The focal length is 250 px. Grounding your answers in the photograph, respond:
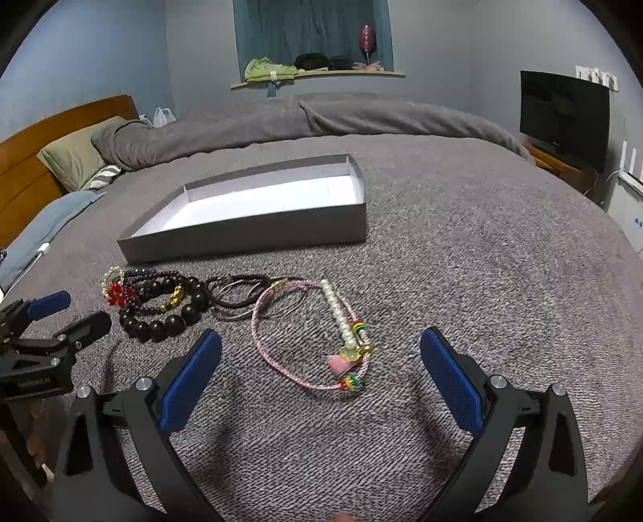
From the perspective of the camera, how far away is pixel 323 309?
157 millimetres

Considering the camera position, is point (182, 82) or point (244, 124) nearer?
point (244, 124)

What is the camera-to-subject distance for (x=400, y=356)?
13.1 centimetres

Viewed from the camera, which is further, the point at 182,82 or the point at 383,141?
the point at 182,82

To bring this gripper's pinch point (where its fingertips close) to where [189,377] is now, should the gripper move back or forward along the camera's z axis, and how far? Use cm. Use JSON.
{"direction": "back", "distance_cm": 5.4}

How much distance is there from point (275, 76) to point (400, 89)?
1.150m

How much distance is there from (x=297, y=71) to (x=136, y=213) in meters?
2.137

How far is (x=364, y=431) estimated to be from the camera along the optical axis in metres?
0.105

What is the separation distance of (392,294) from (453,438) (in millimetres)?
101

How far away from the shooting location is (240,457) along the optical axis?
9.4cm

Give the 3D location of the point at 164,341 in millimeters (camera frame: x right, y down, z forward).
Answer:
(-109, 56, 143)

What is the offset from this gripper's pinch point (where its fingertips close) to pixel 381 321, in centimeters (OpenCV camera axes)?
(3.7, 0.0, 1.8)

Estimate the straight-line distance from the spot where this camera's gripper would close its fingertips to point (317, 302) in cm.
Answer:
3.5

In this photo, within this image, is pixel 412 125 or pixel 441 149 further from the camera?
pixel 412 125

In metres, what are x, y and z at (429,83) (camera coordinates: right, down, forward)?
(1.056, -1.717, 1.724)

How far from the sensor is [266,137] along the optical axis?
72.7 cm

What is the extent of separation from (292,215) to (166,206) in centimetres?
26.2

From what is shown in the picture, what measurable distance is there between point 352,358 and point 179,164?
2.764 ft

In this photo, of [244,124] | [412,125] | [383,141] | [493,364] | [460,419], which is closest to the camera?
[460,419]

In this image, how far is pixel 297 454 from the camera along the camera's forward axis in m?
0.097

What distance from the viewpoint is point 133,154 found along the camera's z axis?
2.660 feet

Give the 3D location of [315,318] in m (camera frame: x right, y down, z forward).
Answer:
(-0.002, 0.035, 0.153)

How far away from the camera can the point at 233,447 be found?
0.320 ft

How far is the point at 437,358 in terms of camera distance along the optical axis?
0.090m

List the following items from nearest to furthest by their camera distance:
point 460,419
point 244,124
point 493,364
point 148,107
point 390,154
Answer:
point 460,419
point 493,364
point 390,154
point 244,124
point 148,107

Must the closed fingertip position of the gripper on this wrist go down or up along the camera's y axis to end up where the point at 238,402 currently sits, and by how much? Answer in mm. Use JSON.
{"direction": "down", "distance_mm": 41}

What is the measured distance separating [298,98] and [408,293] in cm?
130.0
